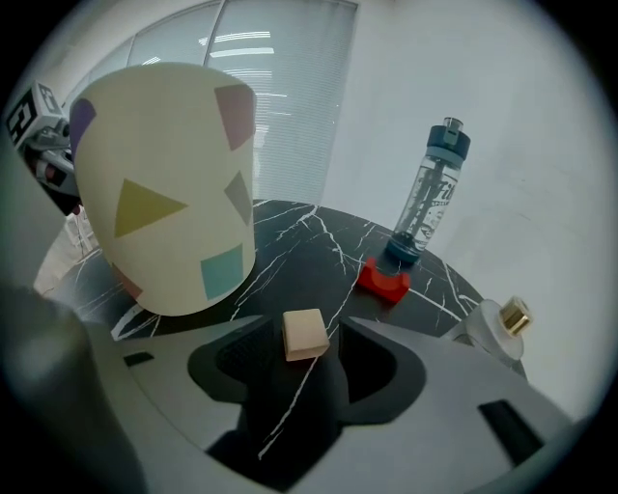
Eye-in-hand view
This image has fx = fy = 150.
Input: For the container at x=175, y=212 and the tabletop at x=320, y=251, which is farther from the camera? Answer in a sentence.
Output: Between the container at x=175, y=212 and the tabletop at x=320, y=251, the greater distance from the camera belongs to the tabletop.
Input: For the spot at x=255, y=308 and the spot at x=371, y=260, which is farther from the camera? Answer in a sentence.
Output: Between the spot at x=255, y=308 and the spot at x=371, y=260, the greater distance from the camera belongs to the spot at x=371, y=260.
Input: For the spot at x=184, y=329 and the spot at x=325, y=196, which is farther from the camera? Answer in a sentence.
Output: Between the spot at x=184, y=329 and the spot at x=325, y=196, the greater distance from the camera belongs to the spot at x=325, y=196.
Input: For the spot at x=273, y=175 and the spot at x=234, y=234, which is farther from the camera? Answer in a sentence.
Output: Between the spot at x=273, y=175 and the spot at x=234, y=234, the greater distance from the camera belongs to the spot at x=273, y=175.
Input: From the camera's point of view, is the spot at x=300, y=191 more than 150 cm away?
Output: No.
